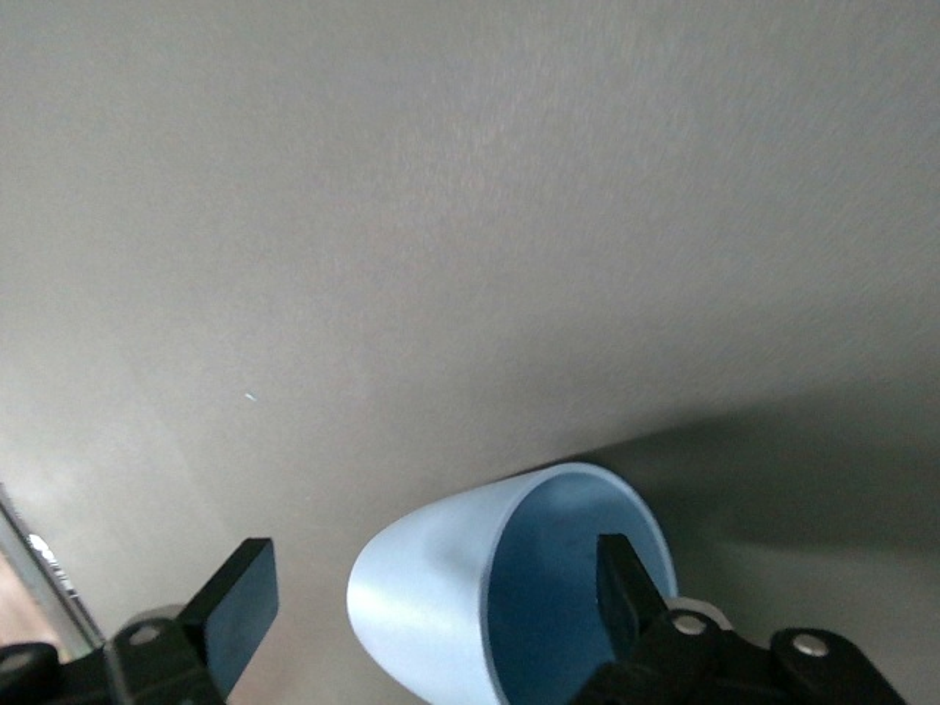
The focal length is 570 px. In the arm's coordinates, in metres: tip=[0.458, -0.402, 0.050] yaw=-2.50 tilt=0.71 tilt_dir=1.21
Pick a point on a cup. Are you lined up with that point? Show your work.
Cup: pixel (426, 607)
Where the gripper would land if lowered straight down: (438, 574)
Offset right in the image ≈ 0.001 m
Offset up in the image ≈ -0.005 m
Image right, in the arm's axes = (cos(yaw), sin(yaw)) = (cos(-2.50), sin(-2.50)) = (-0.801, -0.598)
Image up, in the arm's axes = (-sin(yaw), cos(yaw)) = (0.598, -0.801)
Move = offset right · image right + offset up · image up = 0.001 · (-0.801, -0.598) + (-0.005) · (0.598, -0.801) = (-0.004, 0.003) m
Target = tip + move = (0.458, -0.402) + (-0.004, 0.003) = (0.454, -0.399) m
Distance to move = √((-0.004)² + 0.003²) = 0.005 m
Lined up (within 0.02 m)? 0.005 < 0.02, so yes
